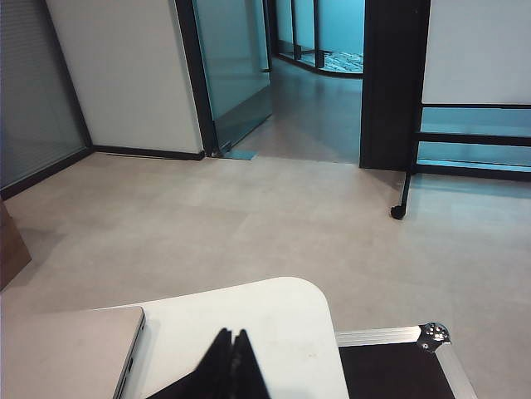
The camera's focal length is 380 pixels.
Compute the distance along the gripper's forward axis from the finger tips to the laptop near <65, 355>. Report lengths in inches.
6.4 in
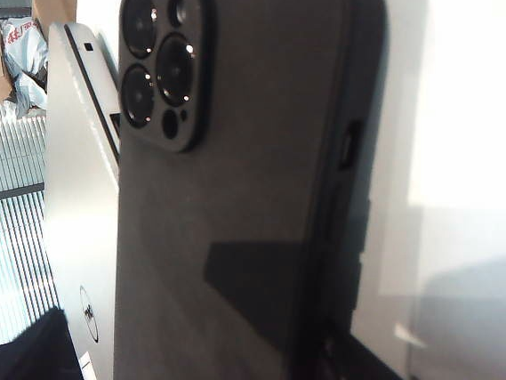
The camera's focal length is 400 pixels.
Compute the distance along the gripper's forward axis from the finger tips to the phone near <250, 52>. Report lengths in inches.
0.6 in
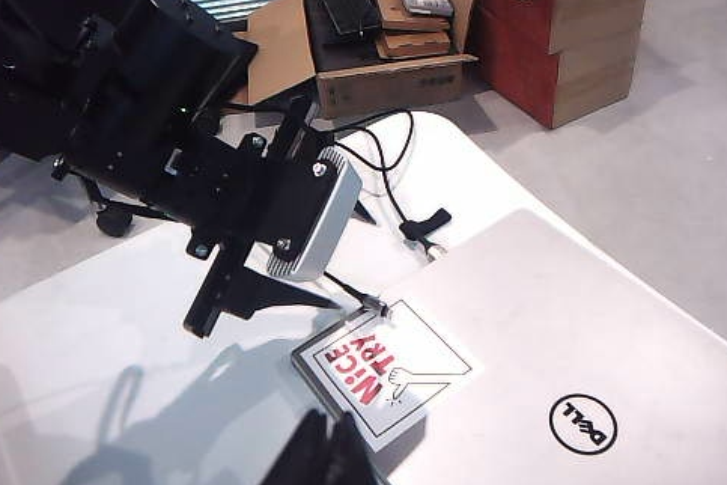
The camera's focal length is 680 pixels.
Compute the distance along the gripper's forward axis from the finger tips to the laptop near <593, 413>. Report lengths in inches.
8.8 in
